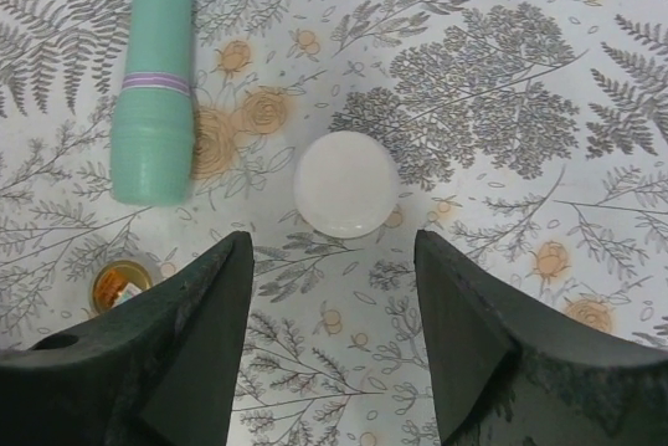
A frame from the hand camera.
In this image, the mint-green organizer strip seen at 158,49 sits on the gripper's left.
To be in line with the white round cap seen at 344,183, the fingertips should slide 0.005 meters to the right.
The gripper's remaining advance to be level with the mint-green organizer strip seen at 158,49 is 0.160 meters.
Looking down the gripper's axis, the fingertips are behind the white round cap seen at 344,183 by 0.062 meters.
